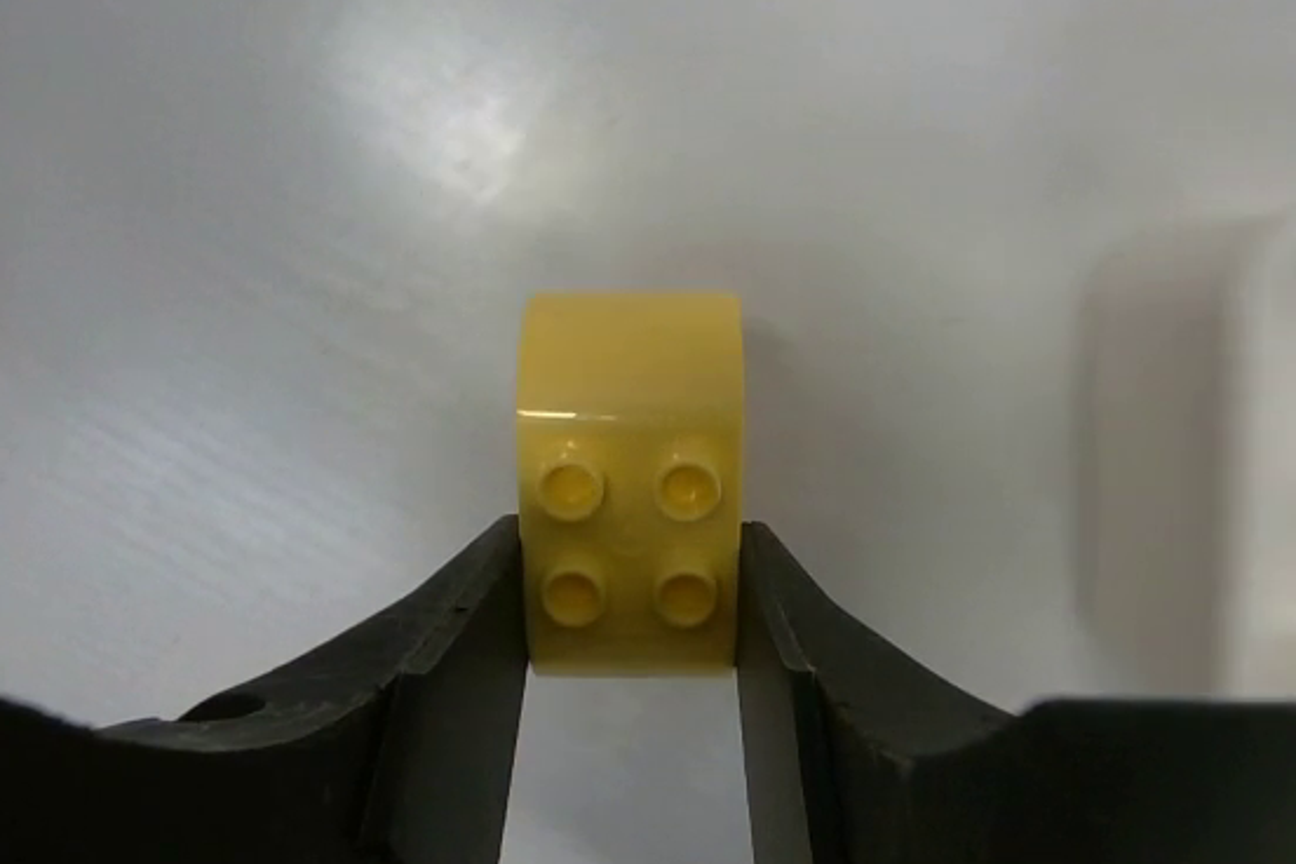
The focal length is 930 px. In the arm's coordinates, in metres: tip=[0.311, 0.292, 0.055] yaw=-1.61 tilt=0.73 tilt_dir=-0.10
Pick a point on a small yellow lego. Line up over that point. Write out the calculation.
Small yellow lego: at (628, 487)
Spot straight below the gripper: (632, 541)
Error right in the image ≈ -0.001 m
Error up in the image ≈ 0.012 m
Image right, in the arm's axes = (cos(yaw), sin(yaw)) = (cos(-1.61), sin(-1.61)) = (-0.039, -0.999)
Image up, in the arm's axes = (-sin(yaw), cos(yaw)) = (0.999, -0.039)
Move = error right × image right + error up × image up = -0.001 × (-0.039, -0.999) + 0.012 × (0.999, -0.039) = (0.012, 0.001) m
New position = tip + move = (0.311, 0.292) + (0.012, 0.001) = (0.323, 0.293) m
Distance to move = √(0.012² + 0.001²) = 0.012 m
Lined up before moving (within 0.02 m)? 0.012 < 0.02, so yes
